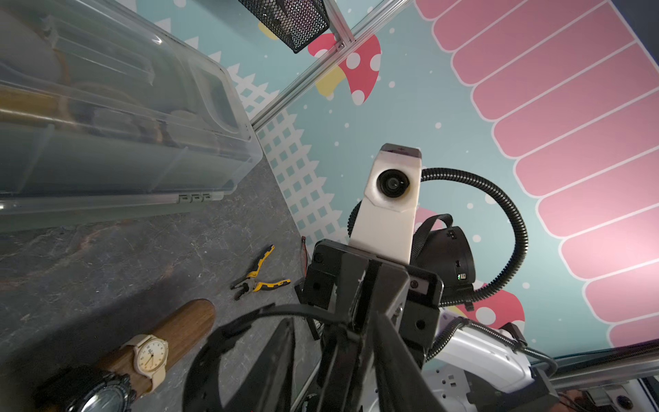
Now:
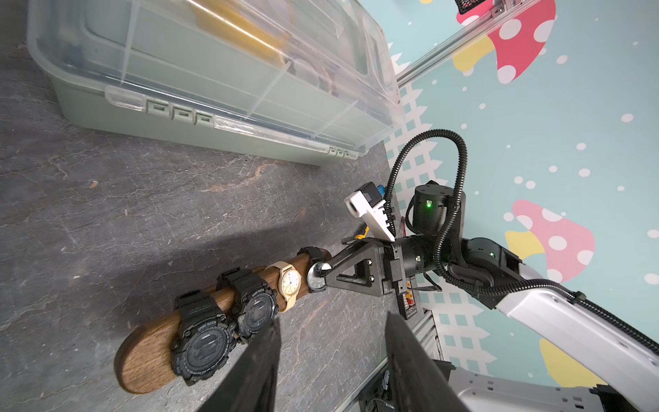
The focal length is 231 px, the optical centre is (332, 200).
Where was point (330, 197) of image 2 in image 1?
[208, 242]
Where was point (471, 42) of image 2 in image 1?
[327, 71]
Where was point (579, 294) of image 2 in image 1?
moved
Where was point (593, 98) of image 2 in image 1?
[417, 112]
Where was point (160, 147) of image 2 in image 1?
out of view
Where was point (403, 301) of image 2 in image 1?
[313, 322]
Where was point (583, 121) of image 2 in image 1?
[415, 130]
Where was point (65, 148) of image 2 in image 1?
out of view
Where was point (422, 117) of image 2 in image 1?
[301, 139]
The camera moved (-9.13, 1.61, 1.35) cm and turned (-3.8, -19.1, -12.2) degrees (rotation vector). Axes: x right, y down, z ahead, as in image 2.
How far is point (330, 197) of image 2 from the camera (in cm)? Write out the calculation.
In image 1: (208, 242)
Lens distortion: small
Without the rotation = (208, 242) rotated by (3.8, 19.1, 12.2) degrees = (291, 206)
Parallax in x = 291 - 330 = -39 px
Pixels from centre = 291 - 332 = -41 px
Depth = (focal length · move right - pixels from centre · move ahead) / parallax = (231 · (-9.13) - (-41) · 1.35) / (-39) = (-2109.03 - (-55.35)) / (-39) = -2053.68 / (-39) = 52.7 cm
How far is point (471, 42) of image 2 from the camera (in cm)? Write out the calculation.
In image 1: (327, 71)
Lens distortion: small, but non-square pixels can throw off triangulation
Depth by eye ≈ 67.8 cm
